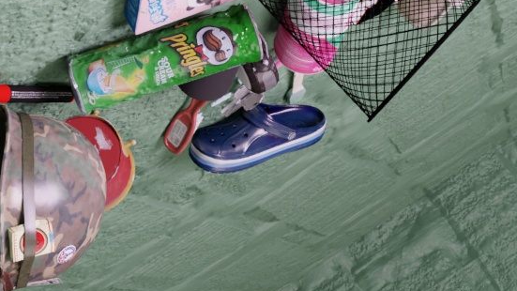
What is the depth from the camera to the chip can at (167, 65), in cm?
100.4
